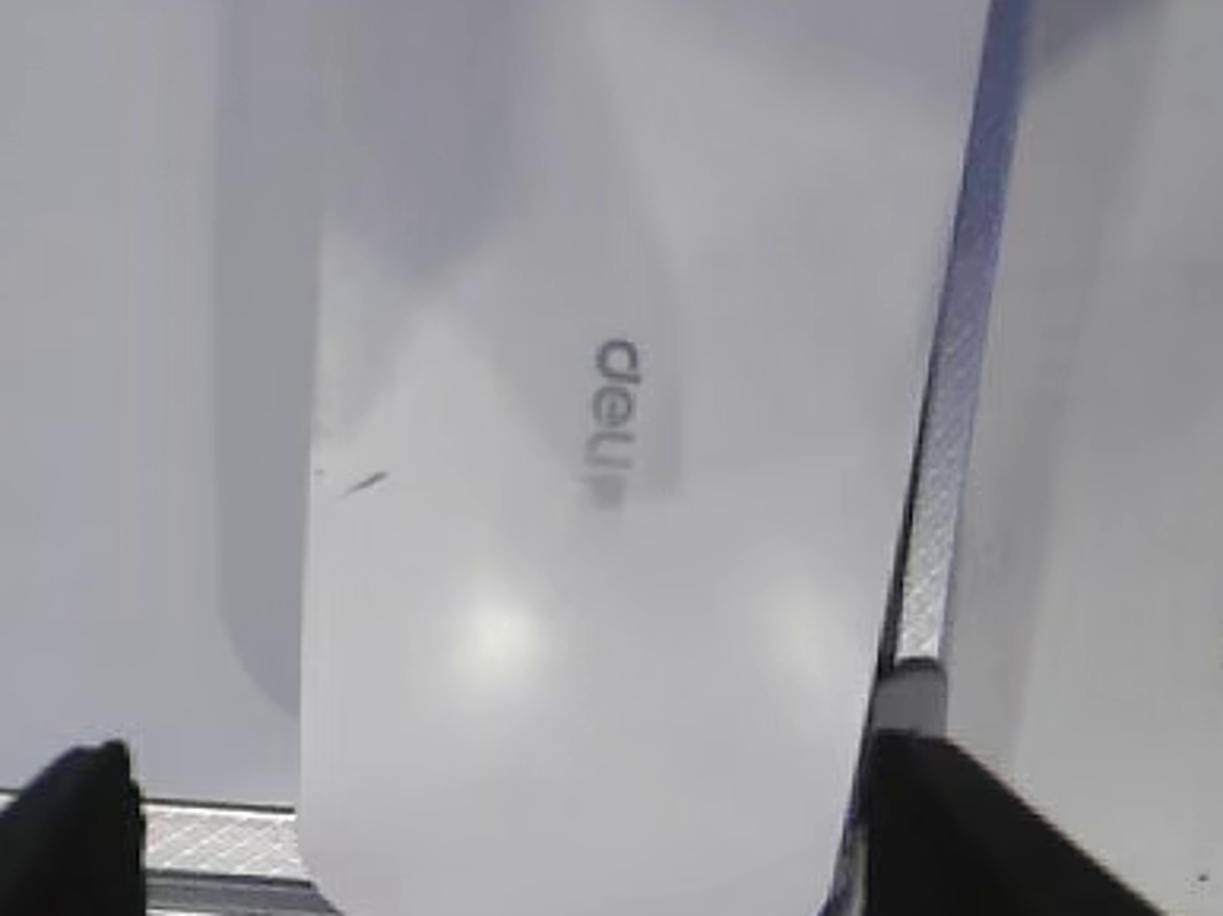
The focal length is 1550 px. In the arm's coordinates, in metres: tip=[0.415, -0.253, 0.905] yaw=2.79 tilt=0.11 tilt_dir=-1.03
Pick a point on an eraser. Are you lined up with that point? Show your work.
Eraser: at (628, 416)
Where the gripper would land: (521, 605)
Error right in the picture ≈ 0.011 m
Error up in the picture ≈ 0.021 m
Picture right, in the arm's axes = (cos(yaw), sin(yaw)) = (cos(2.79), sin(2.79)) = (-0.939, 0.344)
Picture up, in the arm's axes = (-sin(yaw), cos(yaw)) = (-0.344, -0.939)
Move = error right × picture right + error up × picture up = 0.011 × (-0.939, 0.344) + 0.021 × (-0.344, -0.939) = (-0.018, -0.016) m
Target = tip + move = (0.415, -0.253) + (-0.018, -0.016) = (0.397, -0.269) m
Length of the move = √((-0.018)² + (-0.016)²) = 0.024 m
Lined up (within 0.02 m)? 0.024 ≥ 0.02, so no
